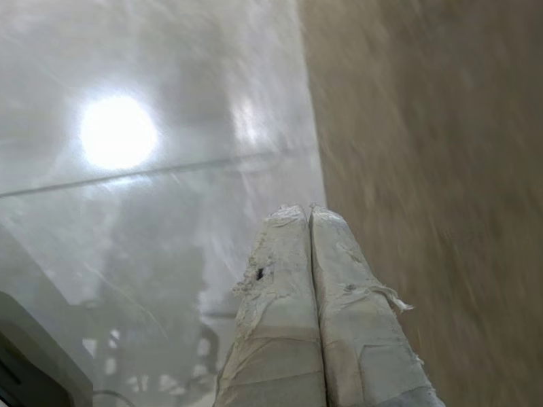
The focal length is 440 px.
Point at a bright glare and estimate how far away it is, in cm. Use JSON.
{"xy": [117, 130], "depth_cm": 60.2}
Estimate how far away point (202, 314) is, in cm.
65.5
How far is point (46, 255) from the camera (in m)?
0.597
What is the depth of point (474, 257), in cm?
37.3
